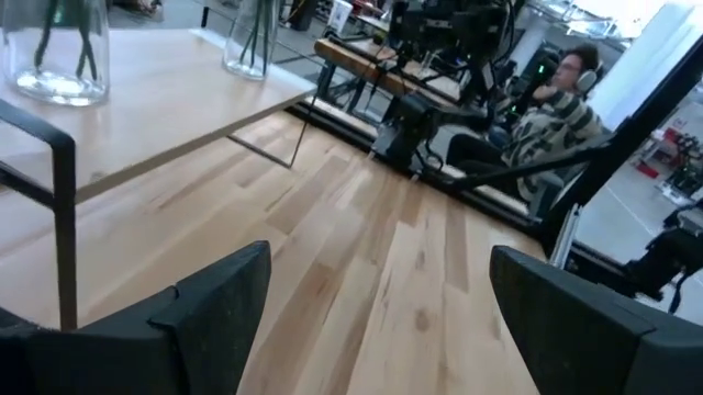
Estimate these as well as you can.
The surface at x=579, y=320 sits 0.072 m from the camera.
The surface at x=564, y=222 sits 0.727 m from the camera.
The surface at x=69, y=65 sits 0.246 m from the camera.
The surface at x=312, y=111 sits 0.813 m from the camera.
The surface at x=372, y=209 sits 0.612 m from the camera.
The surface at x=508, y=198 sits 0.884 m from the camera.
